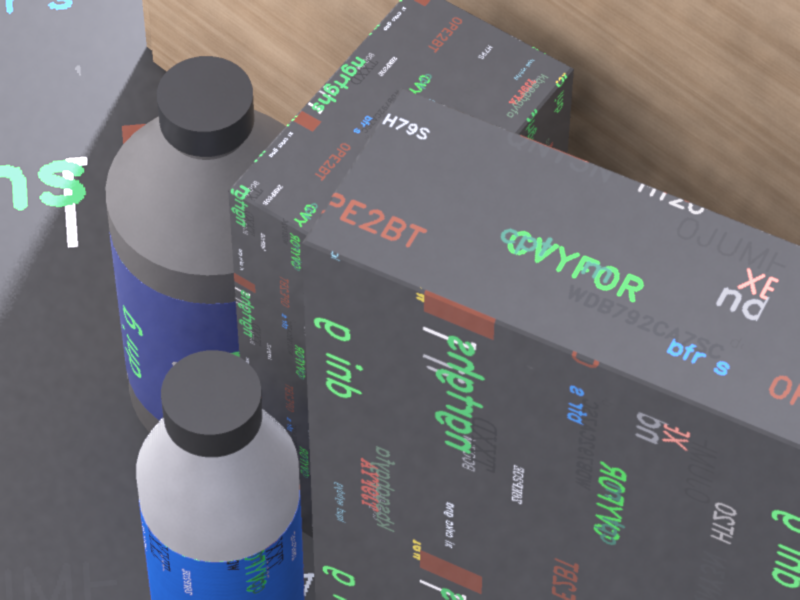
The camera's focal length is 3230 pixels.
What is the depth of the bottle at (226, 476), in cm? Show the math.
Actual size: about 5.0 cm
Opposite edges: (137, 480), (298, 473)
Size in the image = sqrt((298 - 137)^2 + (480 - 473)^2) = 161 px
Distance = focal length * actual size / size in the image = 3230 * 5.0 / 161 = 100.3 cm
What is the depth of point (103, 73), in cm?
121.5
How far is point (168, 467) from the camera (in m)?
0.979
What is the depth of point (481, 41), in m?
0.993
